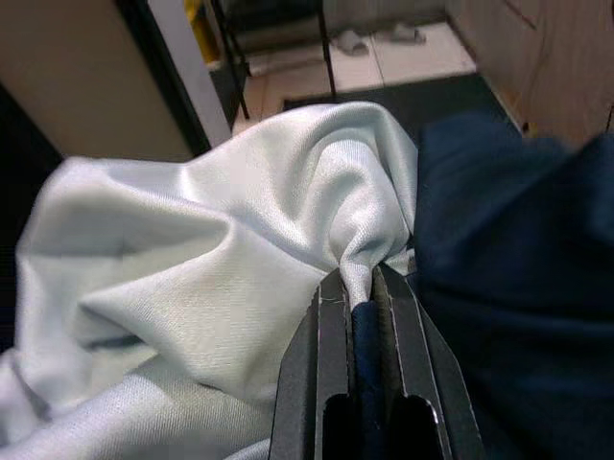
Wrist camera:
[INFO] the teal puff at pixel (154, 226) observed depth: No teal puff in this image
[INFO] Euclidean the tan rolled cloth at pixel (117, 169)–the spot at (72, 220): No tan rolled cloth in view
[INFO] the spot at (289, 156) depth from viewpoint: 11.7 centimetres
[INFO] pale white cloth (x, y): (221, 249)
